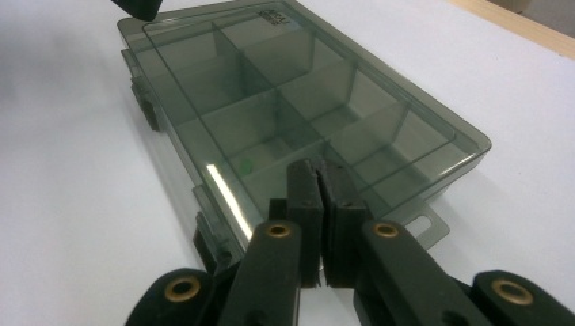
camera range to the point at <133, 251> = 15.7 centimeters
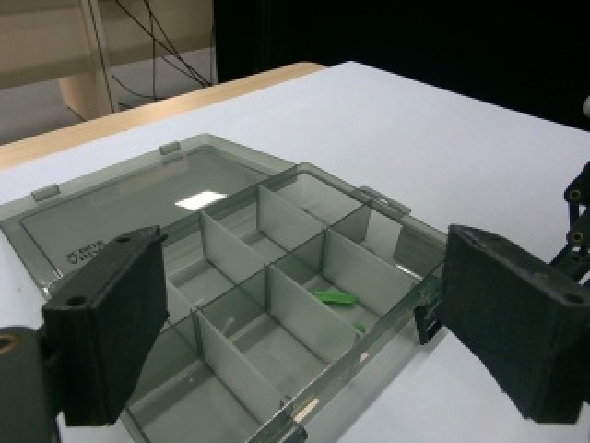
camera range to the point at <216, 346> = 18.8 centimeters
